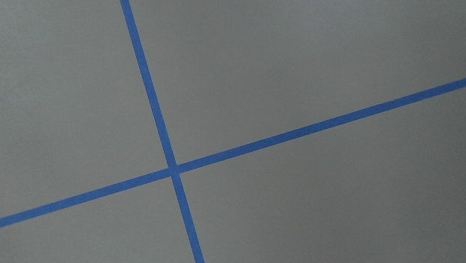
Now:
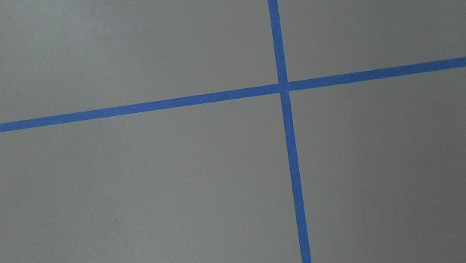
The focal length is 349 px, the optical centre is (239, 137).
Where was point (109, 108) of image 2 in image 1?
[0, 218]
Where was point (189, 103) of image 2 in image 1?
[84, 200]
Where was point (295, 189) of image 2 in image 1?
out of view
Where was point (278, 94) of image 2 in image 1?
[169, 178]
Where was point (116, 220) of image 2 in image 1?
out of view
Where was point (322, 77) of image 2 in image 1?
[210, 155]
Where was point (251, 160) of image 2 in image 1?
[154, 246]
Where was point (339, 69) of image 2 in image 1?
[224, 145]
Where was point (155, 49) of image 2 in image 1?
[41, 152]
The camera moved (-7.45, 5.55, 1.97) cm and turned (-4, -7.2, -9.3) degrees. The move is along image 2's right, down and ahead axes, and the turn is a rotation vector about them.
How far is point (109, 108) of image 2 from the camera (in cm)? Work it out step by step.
Match in image 1: (0, 218)
Lens distortion: small
With the camera's turn undone = (0, 218) rotated by (4, 7.2, 9.3) degrees = (54, 155)
Shift in x = 54 - 109 = -55 px
Pixels from centre = 54 - 239 = -185 px
Depth = (focal length * move right - pixels from centre * move ahead) / shift = (349 * (-7.45) - (-185) * 1.97) / (-55) = (-2600.05 - (-364.45)) / (-55) = -2235.6 / (-55) = 40.6 cm
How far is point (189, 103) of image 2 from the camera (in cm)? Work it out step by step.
Match in image 1: (84, 200)
Lens distortion: small
With the camera's turn undone = (84, 200) rotated by (4, 7.2, 9.3) degrees = (129, 152)
Shift in x = 129 - 189 = -60 px
Pixels from centre = 129 - 239 = -110 px
Depth = (focal length * move right - pixels from centre * move ahead) / shift = (349 * (-7.45) - (-110) * 1.97) / (-60) = (-2600.05 - (-216.7)) / (-60) = -2383.35 / (-60) = 39.7 cm
